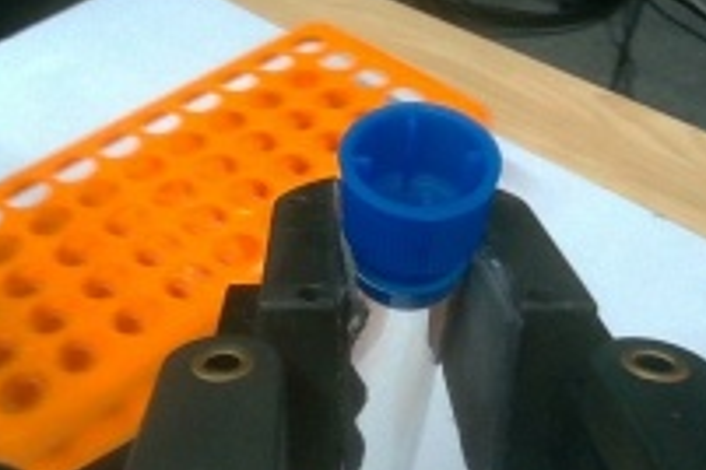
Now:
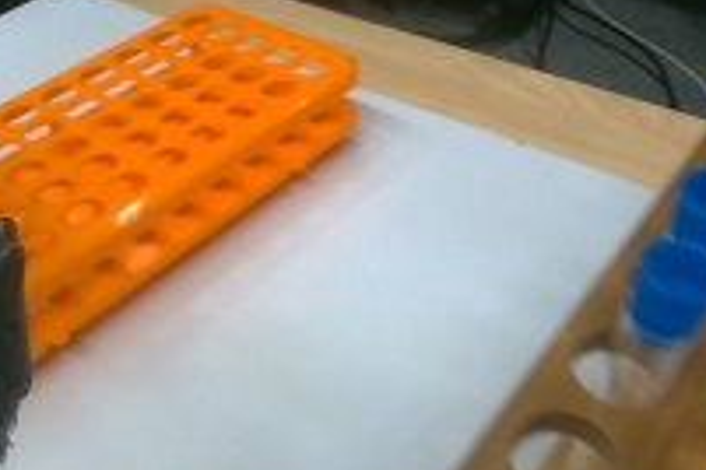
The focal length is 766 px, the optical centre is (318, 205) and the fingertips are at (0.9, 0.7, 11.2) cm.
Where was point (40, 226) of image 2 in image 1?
[143, 294]
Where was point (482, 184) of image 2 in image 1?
[620, 268]
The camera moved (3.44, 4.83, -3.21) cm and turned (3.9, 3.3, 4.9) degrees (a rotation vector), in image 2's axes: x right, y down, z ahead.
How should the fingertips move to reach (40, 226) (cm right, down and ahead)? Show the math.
In image 1: (143, 294)
Lens distortion: small
Without the rotation = (143, 294) rotated by (-3.9, -3.3, -4.9) degrees = (105, 366)
Shift in y = 366 - 226 = 140 px
Pixels from centre = 366 - 205 = 161 px
Depth = (focal length · move down - pixels from centre · move ahead) / shift = (766 · 4.83 - 161 · (-3.21)) / 140 = (3699.78 - (-516.81)) / 140 = 4216.59 / 140 = 30.1 cm
Right of the camera = (x - centre x) · depth / focal length = (40 - 318) · 30.1 / 766 = -10.9 cm
Down from the camera = (y - centre y) · depth / focal length = (226 - 205) · 30.1 / 766 = 0.8 cm
Offset = (right, down, depth) - fingertips = (-10.9, 0.8, 30.1) - (0.9, 0.7, 11.2) = (-11.8, 0.1, 18.9) cm
Between the fingers? no
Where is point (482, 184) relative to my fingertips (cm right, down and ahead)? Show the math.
In image 1: (620, 268)
Lens distortion: small
Without the rotation = (620, 268) rotated by (-3.9, -3.3, -4.9) degrees = (578, 295)
Shift in y = 295 - 184 = 111 px
Pixels from centre = 295 - 205 = 90 px
Depth = (focal length · move down - pixels from centre · move ahead) / shift = (766 · 4.83 - 90 · (-3.21)) / 111 = (3699.78 - (-288.9)) / 111 = 3988.68 / 111 = 35.9 cm
Right of the camera = (x - centre x) · depth / focal length = (482 - 318) · 35.9 / 766 = 7.7 cm
Down from the camera = (y - centre y) · depth / focal length = (184 - 205) · 35.9 / 766 = -1.0 cm
Offset = (right, down, depth) - fingertips = (7.7, -1.0, 35.9) - (0.9, 0.7, 11.2) = (6.8, -1.7, 24.7) cm
Between the fingers? no
